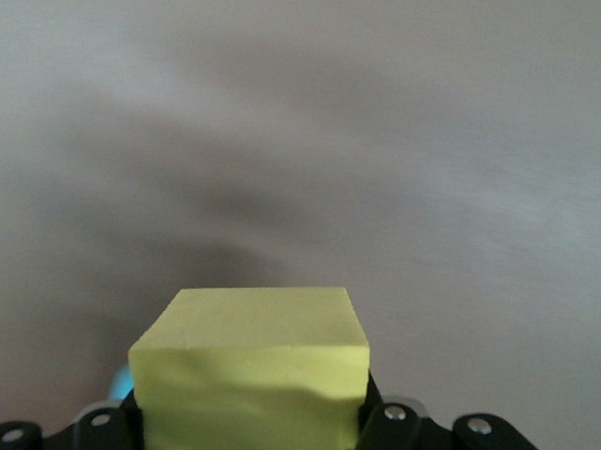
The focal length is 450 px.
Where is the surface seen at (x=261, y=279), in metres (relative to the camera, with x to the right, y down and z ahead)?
(-0.024, 0.033, 0.279)

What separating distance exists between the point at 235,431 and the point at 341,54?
0.222 meters

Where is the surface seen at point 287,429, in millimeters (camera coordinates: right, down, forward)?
(-4, 55, 120)

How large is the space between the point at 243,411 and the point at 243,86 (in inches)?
8.17

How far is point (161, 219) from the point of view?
283mm

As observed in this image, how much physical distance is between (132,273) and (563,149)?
0.897 feet

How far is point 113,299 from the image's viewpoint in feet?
0.945

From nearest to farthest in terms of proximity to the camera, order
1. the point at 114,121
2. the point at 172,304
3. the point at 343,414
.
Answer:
1. the point at 343,414
2. the point at 172,304
3. the point at 114,121

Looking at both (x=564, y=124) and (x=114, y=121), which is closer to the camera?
(x=564, y=124)

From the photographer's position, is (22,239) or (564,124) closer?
(564,124)

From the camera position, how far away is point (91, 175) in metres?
0.286

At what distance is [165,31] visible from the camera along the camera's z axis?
0.277m

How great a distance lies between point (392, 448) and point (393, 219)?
18.2cm

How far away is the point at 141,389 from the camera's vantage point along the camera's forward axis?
0.119m

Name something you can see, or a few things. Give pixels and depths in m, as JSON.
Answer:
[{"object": "yellow block", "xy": [253, 383], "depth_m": 0.118}]

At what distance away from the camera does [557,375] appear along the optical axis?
26.6 centimetres

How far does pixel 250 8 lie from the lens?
0.893ft

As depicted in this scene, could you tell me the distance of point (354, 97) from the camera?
0.269 m
